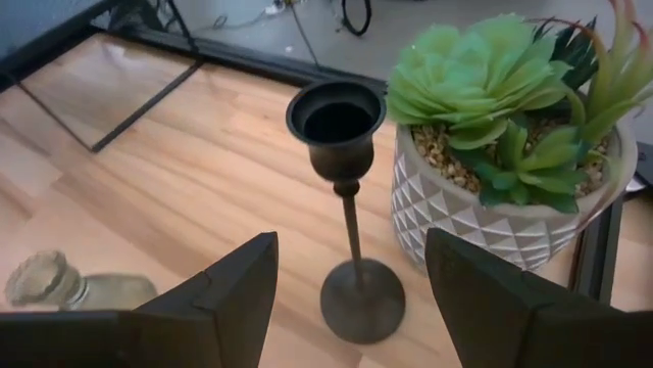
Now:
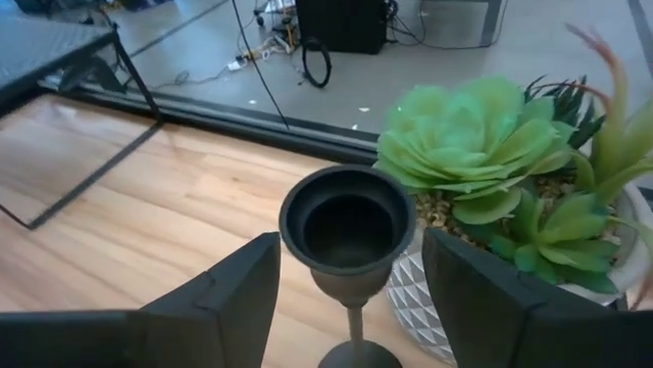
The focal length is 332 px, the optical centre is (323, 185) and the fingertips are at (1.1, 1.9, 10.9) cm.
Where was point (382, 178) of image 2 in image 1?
[367, 88]
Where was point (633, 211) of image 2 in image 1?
[620, 150]
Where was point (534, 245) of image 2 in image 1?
[514, 171]
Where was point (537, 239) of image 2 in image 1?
[518, 166]
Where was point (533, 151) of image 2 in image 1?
[526, 87]
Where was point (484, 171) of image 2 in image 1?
[475, 102]
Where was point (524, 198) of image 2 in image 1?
[510, 128]
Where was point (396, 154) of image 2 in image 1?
[403, 88]
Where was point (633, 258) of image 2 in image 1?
[603, 187]
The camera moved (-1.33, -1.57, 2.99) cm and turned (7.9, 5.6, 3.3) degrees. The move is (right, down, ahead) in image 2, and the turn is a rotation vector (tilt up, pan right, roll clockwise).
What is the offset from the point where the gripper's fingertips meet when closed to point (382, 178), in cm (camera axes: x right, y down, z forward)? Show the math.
Match in image 1: (367, 88)
Lens distortion: small
Corrected for the turn = (367, 88) rotated by (-7.9, -5.6, -3.3) degrees = (329, 135)
Disparity in x = 329 - 382 = -53 px
Pixels from centre = 329 - 323 = 6 px
Depth = (focal length * move right - pixels from centre * move ahead) / disparity = (332 * (-1.33) - 6 * 2.99) / (-53) = (-441.56 - 17.94) / (-53) = -459.5 / (-53) = 8.7 cm
Right of the camera = (x - centre x) * depth / focal length = (382 - 323) * 8.7 / 332 = 1.5 cm
Down from the camera = (y - centre y) * depth / focal length = (178 - 185) * 8.7 / 332 = -0.2 cm
From the fingertips = (right, down, depth) - fingertips = (1.5, -0.2, 8.7) - (1.1, 1.9, 10.9) = (0.4, -2.1, -2.2) cm
Would closing now pinch that exact spot? no
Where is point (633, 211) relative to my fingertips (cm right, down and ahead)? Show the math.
Match in image 1: (620, 150)
Lens distortion: small
Corrected for the turn = (620, 150) rotated by (-7.9, -5.6, -3.3) degrees = (563, 182)
Disparity in x = 563 - 633 = -70 px
Pixels from centre = 563 - 323 = 240 px
Depth = (focal length * move right - pixels from centre * move ahead) / disparity = (332 * (-1.33) - 240 * 2.99) / (-70) = (-441.56 - 717.6) / (-70) = -1159.16 / (-70) = 16.6 cm
Right of the camera ~ 15.7 cm
Down from the camera ~ 1.3 cm
From the fingertips = (right, down, depth) - fingertips = (15.7, 1.3, 16.6) - (1.1, 1.9, 10.9) = (14.6, -0.6, 5.7) cm
Would closing now pinch that exact spot? no
